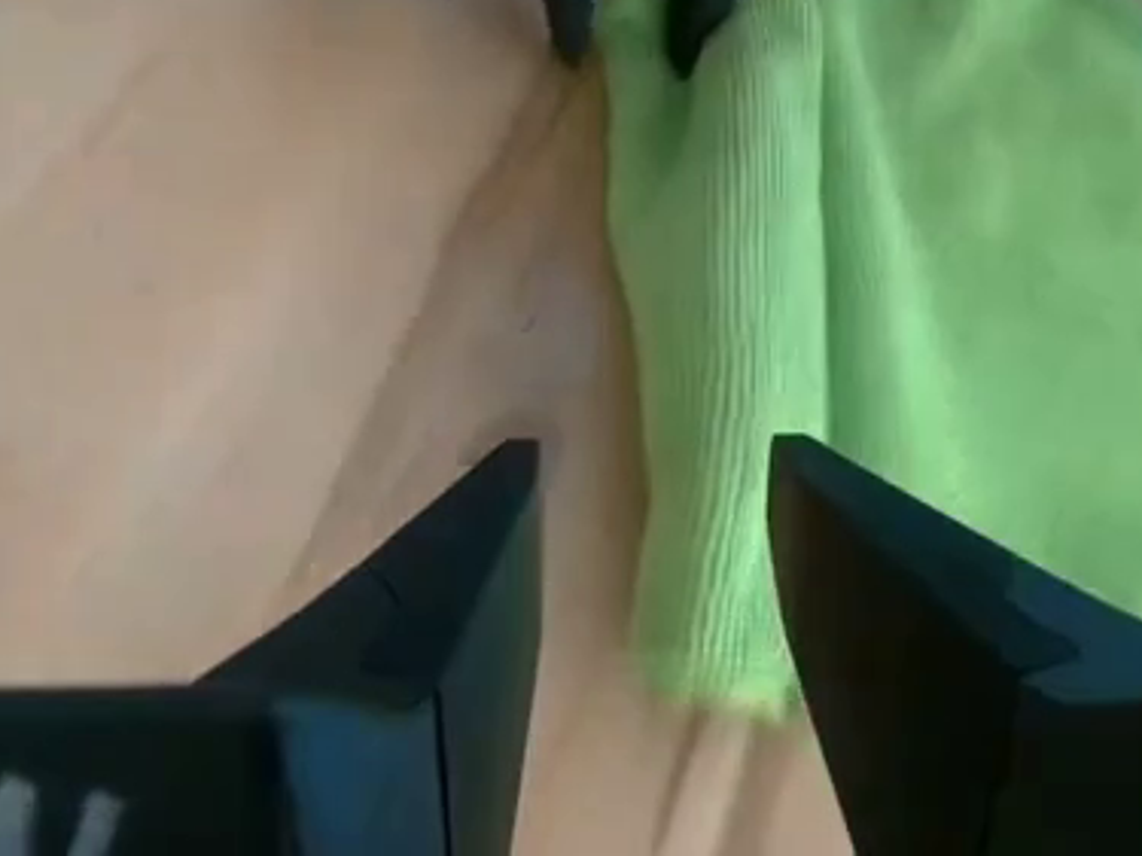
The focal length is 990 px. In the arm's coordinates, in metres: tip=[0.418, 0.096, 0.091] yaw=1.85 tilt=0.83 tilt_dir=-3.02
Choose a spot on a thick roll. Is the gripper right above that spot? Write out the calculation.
Thick roll: at (704, 339)
Spot straight below the gripper: (541, 620)
Gap right in the picture ≈ 0.030 m
Gap up in the picture ≈ 0.054 m
Picture right, in the arm's axes = (cos(yaw), sin(yaw)) = (cos(1.85), sin(1.85)) = (-0.276, 0.961)
Picture up, in the arm's axes = (-sin(yaw), cos(yaw)) = (-0.961, -0.276)
Move = gap right × picture right + gap up × picture up = 0.030 × (-0.276, 0.961) + 0.054 × (-0.961, -0.276) = (-0.060, 0.014) m
New position = tip + move = (0.418, 0.096) + (-0.060, 0.014) = (0.358, 0.110) m
Length of the move = √((-0.060)² + 0.014²) = 0.062 m
Lined up (within 0.02 m)? 0.062 ≥ 0.02, so no
